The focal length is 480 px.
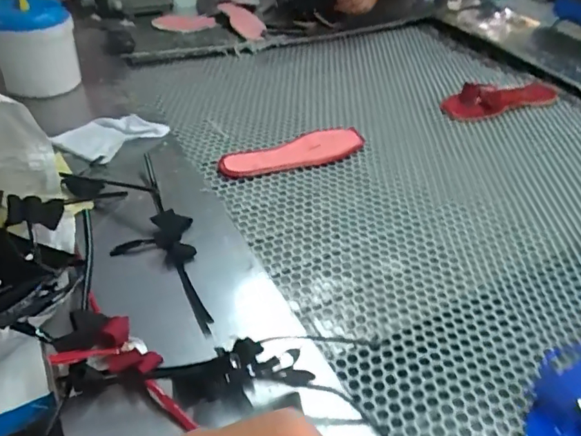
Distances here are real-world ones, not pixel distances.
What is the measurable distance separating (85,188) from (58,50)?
34.2 centimetres

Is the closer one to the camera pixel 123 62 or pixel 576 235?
pixel 576 235

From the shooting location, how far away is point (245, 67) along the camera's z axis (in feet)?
3.911

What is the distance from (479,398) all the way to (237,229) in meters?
0.355

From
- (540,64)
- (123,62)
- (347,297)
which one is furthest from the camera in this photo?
(540,64)

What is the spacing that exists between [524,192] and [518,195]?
1.9 centimetres

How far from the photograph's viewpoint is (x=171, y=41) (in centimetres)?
113.2

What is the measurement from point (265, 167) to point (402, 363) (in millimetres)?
381

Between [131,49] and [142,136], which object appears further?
[131,49]

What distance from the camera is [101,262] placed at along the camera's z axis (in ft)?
1.871

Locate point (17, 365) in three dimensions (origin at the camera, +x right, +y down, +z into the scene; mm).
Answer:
(-266, 144, 471)

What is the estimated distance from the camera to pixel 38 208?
526 millimetres

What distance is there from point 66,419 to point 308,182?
45.7 cm

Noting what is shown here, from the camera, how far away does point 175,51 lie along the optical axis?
3.637ft

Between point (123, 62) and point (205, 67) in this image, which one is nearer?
point (123, 62)

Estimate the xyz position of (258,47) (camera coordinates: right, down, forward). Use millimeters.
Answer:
(-77, -412, 1167)

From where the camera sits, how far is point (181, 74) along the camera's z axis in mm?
1137

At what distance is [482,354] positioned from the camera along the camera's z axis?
54.2 centimetres

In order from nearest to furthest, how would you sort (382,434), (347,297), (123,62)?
(382,434) → (347,297) → (123,62)

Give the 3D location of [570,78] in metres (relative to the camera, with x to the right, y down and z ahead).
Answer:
(0.622, -0.310, 1.074)

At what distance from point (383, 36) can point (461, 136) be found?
0.524m

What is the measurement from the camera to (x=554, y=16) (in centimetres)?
142.7

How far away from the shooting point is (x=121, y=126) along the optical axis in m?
0.774
